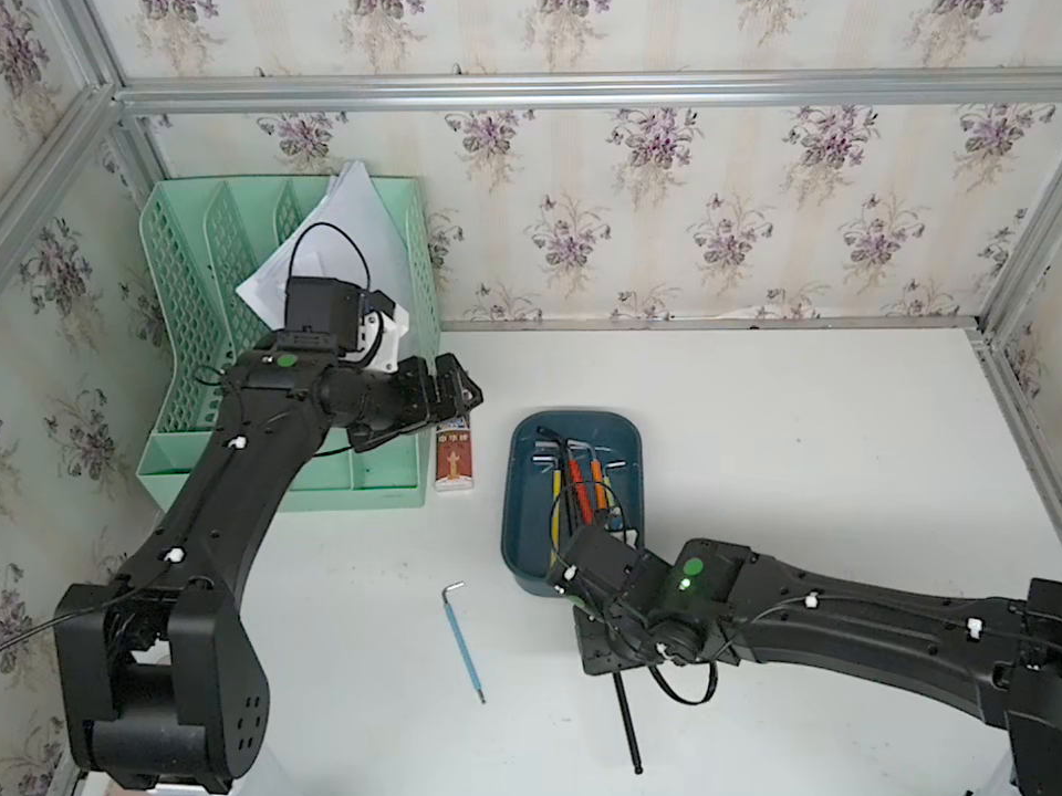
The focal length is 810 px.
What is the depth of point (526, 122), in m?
1.029
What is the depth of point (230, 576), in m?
0.493
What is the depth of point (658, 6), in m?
0.932
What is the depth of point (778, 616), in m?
0.533
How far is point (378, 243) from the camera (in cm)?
105.7
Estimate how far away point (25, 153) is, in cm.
84.2
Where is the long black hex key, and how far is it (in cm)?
(568, 508), 101.4 cm
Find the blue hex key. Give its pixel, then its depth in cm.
(455, 630), 92.4 cm
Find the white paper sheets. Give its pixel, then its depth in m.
(352, 233), 0.761 m
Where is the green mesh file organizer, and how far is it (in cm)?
(202, 236), 97.5 cm
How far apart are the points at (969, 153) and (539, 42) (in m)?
0.585
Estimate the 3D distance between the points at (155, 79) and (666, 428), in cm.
75.9
